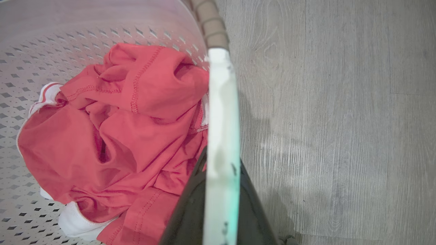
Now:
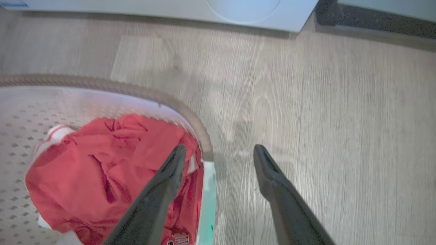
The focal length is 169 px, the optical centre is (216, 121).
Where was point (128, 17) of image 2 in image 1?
out of view
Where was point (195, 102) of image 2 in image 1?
[222, 11]
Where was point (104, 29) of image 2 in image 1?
out of view
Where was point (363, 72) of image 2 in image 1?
out of view
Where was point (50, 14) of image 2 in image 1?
out of view
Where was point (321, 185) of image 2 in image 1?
[324, 56]
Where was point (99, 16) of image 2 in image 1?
out of view
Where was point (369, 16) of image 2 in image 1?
out of view
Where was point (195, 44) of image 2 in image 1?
out of view
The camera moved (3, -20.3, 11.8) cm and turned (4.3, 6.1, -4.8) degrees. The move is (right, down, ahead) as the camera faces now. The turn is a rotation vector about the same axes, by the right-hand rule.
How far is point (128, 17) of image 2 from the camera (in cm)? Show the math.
Same point in image 1: out of view, so can't triangulate
Estimated depth ≈ 33.6 cm
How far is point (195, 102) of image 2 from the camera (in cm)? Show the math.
Same point in image 1: (222, 11)
Lens distortion: small
With the camera's turn undone = (222, 11) rotated by (-4.3, -6.1, 4.8) degrees = (212, 28)
Disparity in y = 28 − 102 = -74 px
Pixels from centre = 28 − 121 = -93 px
Depth = (focal length × move down − pixels from centre × move ahead) ÷ disparity = (169 × (-20.3) − (-93) × 11.8) ÷ (-74) = (-3430.7 − (-1097.4)) ÷ (-74) = -2333.3 ÷ (-74) = 31.5 cm
